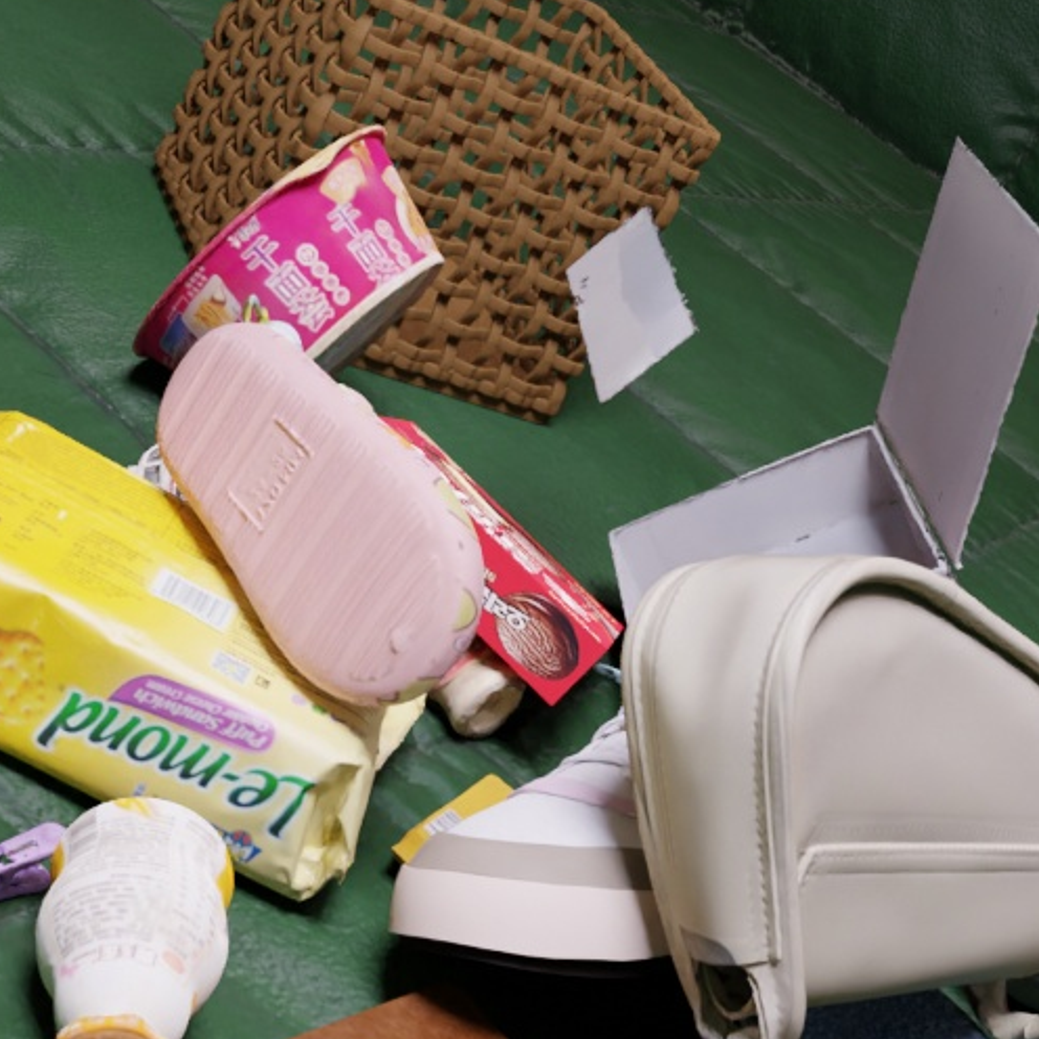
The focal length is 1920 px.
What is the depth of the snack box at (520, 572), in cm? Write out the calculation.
Edges: (382, 418), (611, 647)
Physical span across the view ≈ 15.7 cm
Span in the image = √((611 - 382)² + (647 - 418)²) = 324 px
Depth = focal length × physical span / span in the image = 1920 × 15.7 / 324 = 93.0 cm
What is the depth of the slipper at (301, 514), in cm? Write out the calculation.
Edges: (212, 329), (436, 686)
Physical span across the view ≈ 16.9 cm
Span in the image = √((436 - 212)² + (686 - 329)²) = 421 px
Depth = focal length × physical span / span in the image = 1920 × 16.9 / 421 = 77.1 cm
